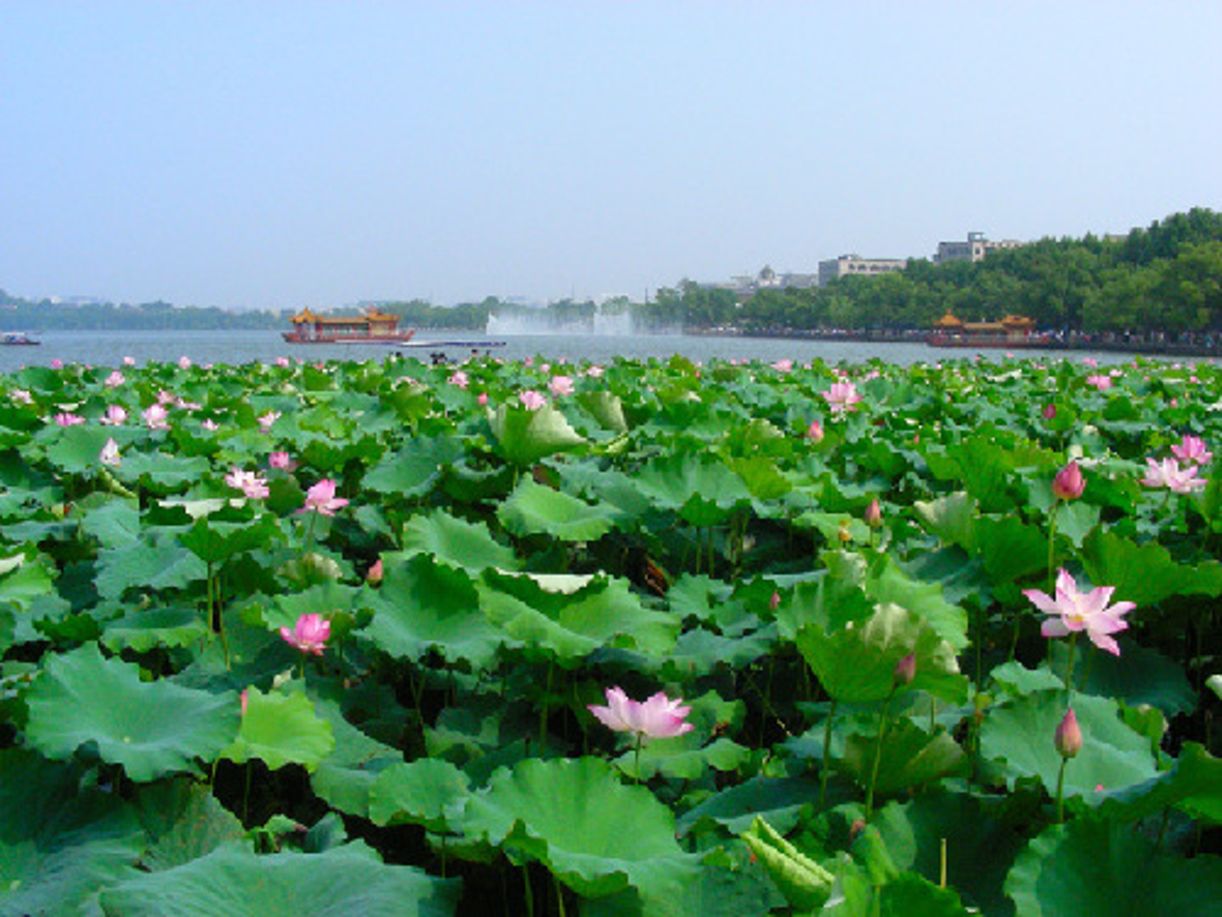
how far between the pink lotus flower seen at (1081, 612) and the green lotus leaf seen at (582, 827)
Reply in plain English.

Approximately 3 feet.

